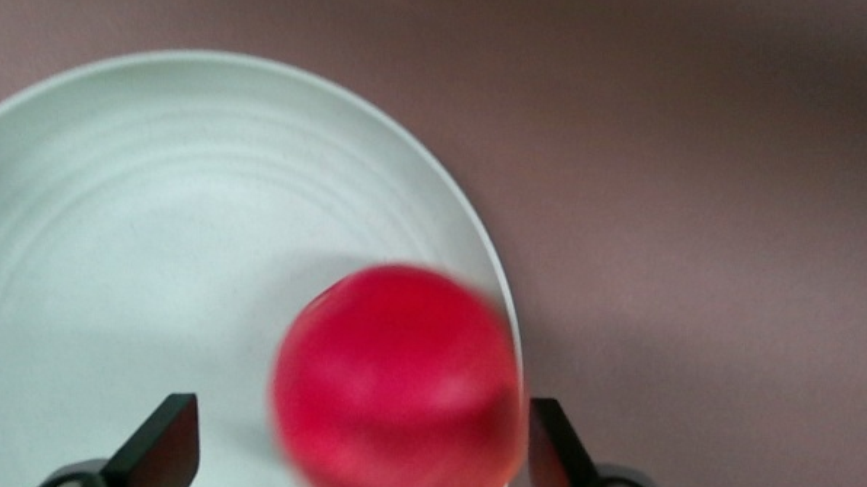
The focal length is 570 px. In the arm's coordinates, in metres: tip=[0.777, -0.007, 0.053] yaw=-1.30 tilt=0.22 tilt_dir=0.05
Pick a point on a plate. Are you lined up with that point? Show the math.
Plate: at (154, 233)
Spot straight below the gripper: (368, 410)
Error right in the picture ≈ -0.080 m
Error up in the picture ≈ 0.055 m
Picture right, in the arm's axes = (cos(yaw), sin(yaw)) = (cos(-1.30), sin(-1.30)) = (0.267, -0.964)
Picture up, in the arm's axes = (-sin(yaw), cos(yaw)) = (0.964, 0.267)
Move = error right × picture right + error up × picture up = -0.080 × (0.267, -0.964) + 0.055 × (0.964, 0.267) = (0.032, 0.092) m
Target = tip + move = (0.777, -0.007) + (0.032, 0.092) = (0.809, 0.085) m
Length of the move = √(0.032² + 0.092²) = 0.097 m
Lined up (within 0.02 m)? 0.097 ≥ 0.02, so no
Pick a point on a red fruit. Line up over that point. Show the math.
Red fruit: at (399, 419)
Spot straight below the gripper: (368, 410)
Error right in the picture ≈ 0.009 m
Error up in the picture ≈ 0.000 m
Picture right, in the arm's axes = (cos(yaw), sin(yaw)) = (cos(-1.30), sin(-1.30)) = (0.267, -0.964)
Picture up, in the arm's axes = (-sin(yaw), cos(yaw)) = (0.964, 0.267)
Move = error right × picture right + error up × picture up = 0.009 × (0.267, -0.964) + 0.000 × (0.964, 0.267) = (0.002, -0.009) m
Target = tip + move = (0.777, -0.007) + (0.002, -0.009) = (0.779, -0.016) m
Length of the move = √(0.002² + (-0.009)²) = 0.009 m
Lined up before the move (within 0.02 m)? 0.009 < 0.02, so yes
